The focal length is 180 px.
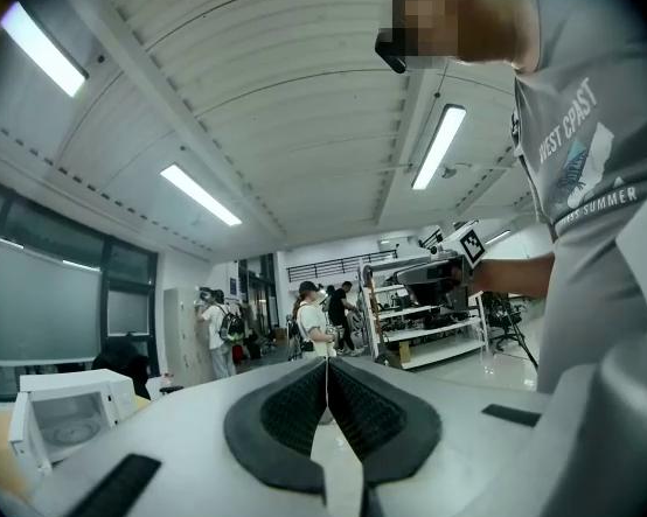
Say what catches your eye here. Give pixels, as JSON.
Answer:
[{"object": "microwave", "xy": [62, 411]}]

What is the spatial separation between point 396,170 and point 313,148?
40.71 inches

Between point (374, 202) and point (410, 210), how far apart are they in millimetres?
968

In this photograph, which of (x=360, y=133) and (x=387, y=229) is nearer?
(x=360, y=133)

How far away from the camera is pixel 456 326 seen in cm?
235.9

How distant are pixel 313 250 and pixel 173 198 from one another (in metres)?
3.228

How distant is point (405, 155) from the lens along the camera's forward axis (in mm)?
1753

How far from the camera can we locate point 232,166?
180.7cm

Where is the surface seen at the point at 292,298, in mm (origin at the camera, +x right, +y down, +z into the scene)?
(-817, 1041, 4511)

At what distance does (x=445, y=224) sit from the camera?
332.1cm

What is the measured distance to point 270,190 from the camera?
2.362m

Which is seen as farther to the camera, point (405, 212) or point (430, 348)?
point (405, 212)

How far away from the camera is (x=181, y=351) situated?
6.784ft

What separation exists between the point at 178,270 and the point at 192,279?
383 millimetres

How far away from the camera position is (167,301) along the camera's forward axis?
2319mm

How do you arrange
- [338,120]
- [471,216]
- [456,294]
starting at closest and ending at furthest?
[456,294]
[338,120]
[471,216]

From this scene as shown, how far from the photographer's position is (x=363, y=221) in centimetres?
355.6

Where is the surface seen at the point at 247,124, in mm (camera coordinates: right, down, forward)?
(-714, -1270, 1377)
